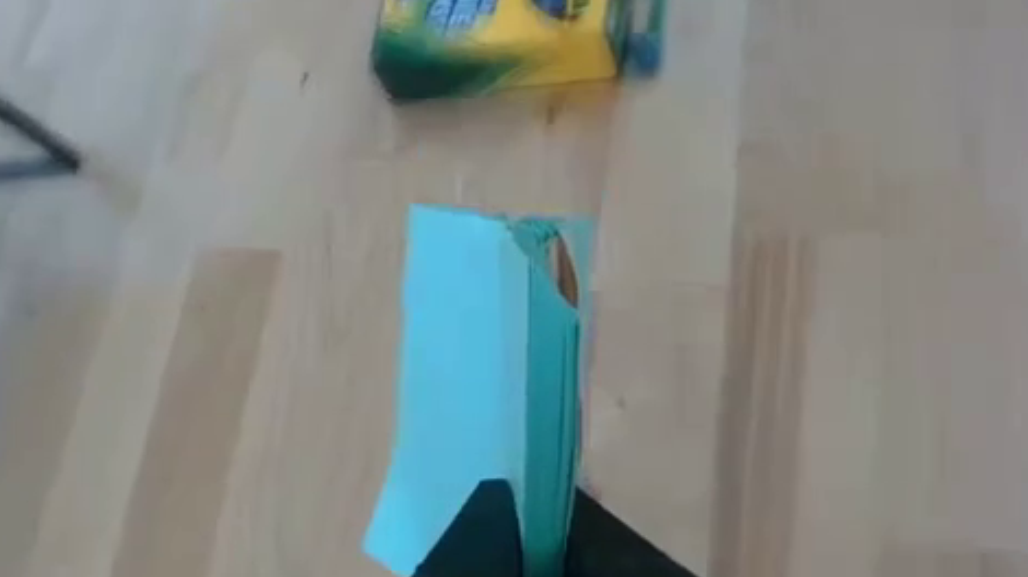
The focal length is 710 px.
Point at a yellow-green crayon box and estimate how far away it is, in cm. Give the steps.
Pixel: (464, 44)
Edges: (375, 46), (626, 46)
Size in pixels = 626 - 375 = 251 px
Real size ~ 10.1 cm
Distance from the camera = focal length * real size / size in pixels = 710 * 10.1 / 251 = 28.6 cm
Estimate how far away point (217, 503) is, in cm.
28.6
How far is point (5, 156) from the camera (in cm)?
40.3
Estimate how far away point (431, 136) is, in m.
0.305
